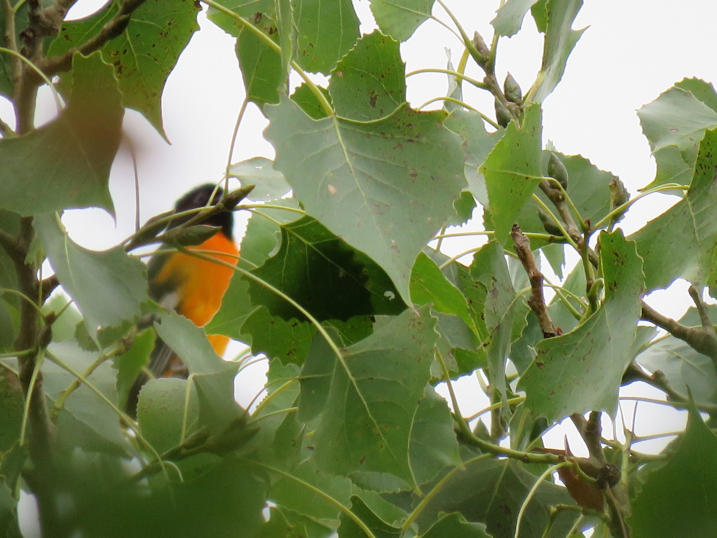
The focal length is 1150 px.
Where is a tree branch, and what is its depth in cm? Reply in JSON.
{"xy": [535, 283], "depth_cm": 64.5}
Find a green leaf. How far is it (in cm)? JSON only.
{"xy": [372, 179], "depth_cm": 53.1}
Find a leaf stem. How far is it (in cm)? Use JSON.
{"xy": [110, 404], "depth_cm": 58.7}
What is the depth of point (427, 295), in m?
0.612
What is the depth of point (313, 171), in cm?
52.3
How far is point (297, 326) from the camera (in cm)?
63.5
